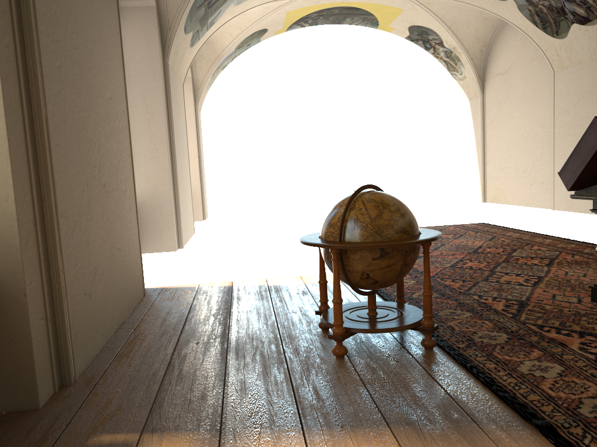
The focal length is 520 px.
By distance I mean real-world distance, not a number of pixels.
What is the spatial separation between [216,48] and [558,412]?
1746 centimetres

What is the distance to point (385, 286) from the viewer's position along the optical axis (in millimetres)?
4547

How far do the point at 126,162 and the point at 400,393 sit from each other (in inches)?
184

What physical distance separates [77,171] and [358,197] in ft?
8.26

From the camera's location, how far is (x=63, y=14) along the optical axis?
454cm

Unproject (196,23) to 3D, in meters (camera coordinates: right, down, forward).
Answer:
(-2.51, -5.20, 12.76)

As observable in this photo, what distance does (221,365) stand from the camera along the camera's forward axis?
435 cm

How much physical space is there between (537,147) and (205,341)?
50.1 ft

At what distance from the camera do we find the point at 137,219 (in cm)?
707

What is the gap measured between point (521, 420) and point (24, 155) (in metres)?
3.79

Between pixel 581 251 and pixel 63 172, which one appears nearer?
pixel 63 172

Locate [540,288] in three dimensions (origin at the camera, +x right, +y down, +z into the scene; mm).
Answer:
(2916, 667, 6238)

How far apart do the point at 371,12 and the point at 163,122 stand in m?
11.5

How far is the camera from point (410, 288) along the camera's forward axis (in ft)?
21.8

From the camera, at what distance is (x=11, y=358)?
3.64m

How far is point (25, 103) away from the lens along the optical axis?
12.5 feet

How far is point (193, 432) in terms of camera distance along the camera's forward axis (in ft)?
10.6

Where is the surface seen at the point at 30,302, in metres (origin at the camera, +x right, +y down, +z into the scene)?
(-1.90, 0.49, 3.66)

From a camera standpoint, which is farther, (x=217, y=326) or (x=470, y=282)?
(x=470, y=282)

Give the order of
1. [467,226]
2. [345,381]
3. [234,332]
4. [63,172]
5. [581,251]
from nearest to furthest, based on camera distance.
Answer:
1. [345,381]
2. [63,172]
3. [234,332]
4. [581,251]
5. [467,226]

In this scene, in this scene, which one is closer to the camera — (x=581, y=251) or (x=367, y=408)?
(x=367, y=408)

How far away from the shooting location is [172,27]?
11200 mm

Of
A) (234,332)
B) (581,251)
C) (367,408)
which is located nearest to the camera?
(367,408)
